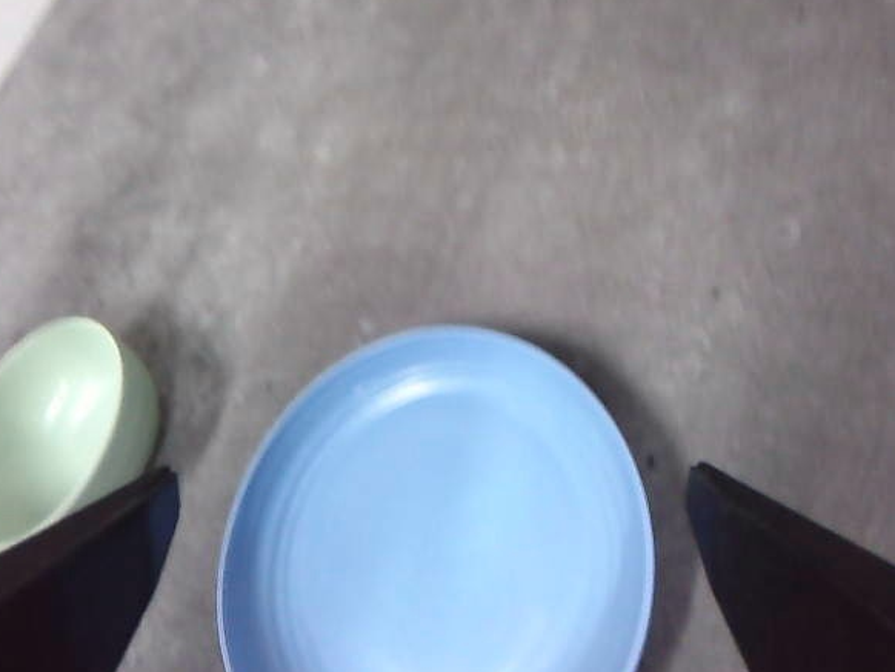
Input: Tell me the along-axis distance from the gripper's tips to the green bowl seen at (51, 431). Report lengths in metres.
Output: 0.305 m
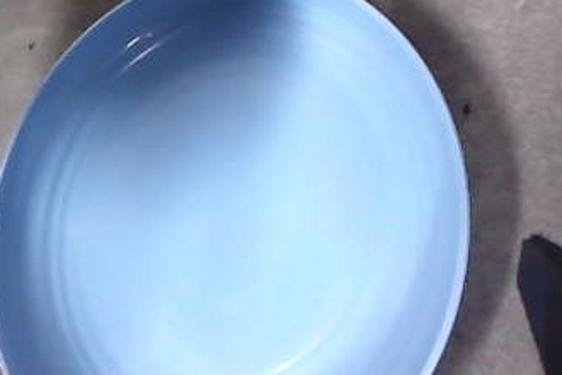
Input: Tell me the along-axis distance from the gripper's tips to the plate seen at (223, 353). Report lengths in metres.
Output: 0.129 m
